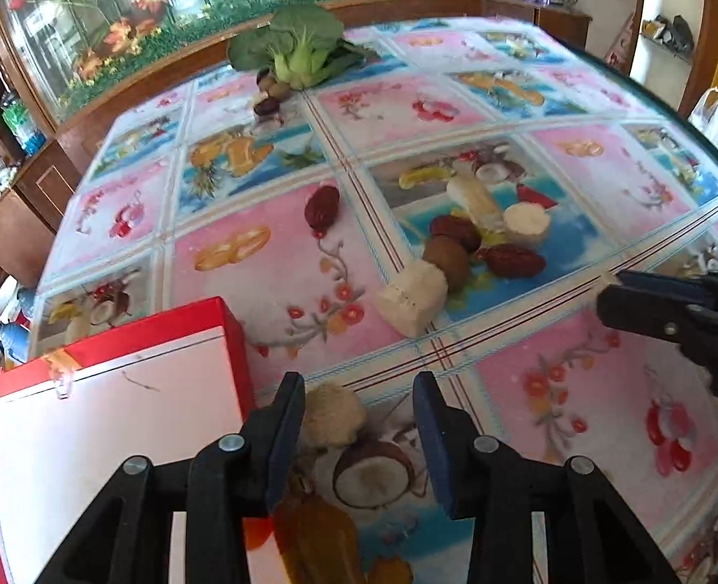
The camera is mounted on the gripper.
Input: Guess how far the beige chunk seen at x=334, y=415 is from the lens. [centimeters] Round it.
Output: The depth is 13 cm.
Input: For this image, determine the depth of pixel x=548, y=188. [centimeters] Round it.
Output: Roughly 19 cm.
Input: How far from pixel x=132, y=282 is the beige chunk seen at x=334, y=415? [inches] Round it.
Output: They're about 7 in apart.
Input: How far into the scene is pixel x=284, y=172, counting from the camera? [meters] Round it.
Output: 0.23 m, roughly.
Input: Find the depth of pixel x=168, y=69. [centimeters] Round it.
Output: 79 cm or so.
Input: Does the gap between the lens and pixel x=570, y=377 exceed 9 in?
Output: No
